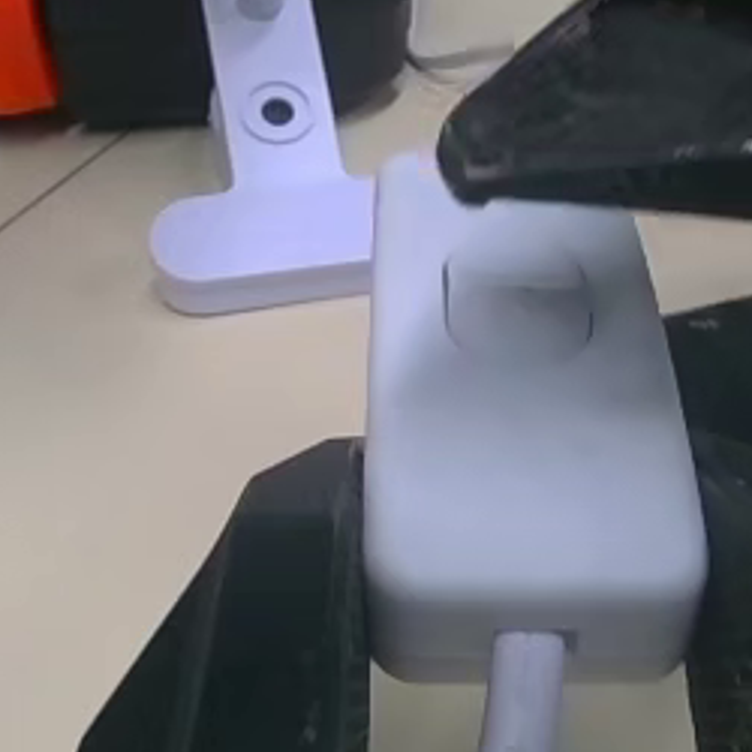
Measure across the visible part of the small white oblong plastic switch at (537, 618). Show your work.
True span ≈ 2.2 cm
Opposite edges: (371, 618), (696, 618)
Span in the image = 696 - 371 = 325 px
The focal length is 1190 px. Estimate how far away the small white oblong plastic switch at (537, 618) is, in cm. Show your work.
Distance = focal length * true span / span in the image = 1190 * 2.2 / 325 = 8.1 cm
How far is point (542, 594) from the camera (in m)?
0.08
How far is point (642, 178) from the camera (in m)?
0.07
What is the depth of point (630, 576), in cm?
7.8
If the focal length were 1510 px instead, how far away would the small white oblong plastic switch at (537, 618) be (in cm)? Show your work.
Distance = focal length * true span / span in the image = 1510 * 2.2 / 325 = 10.2 cm
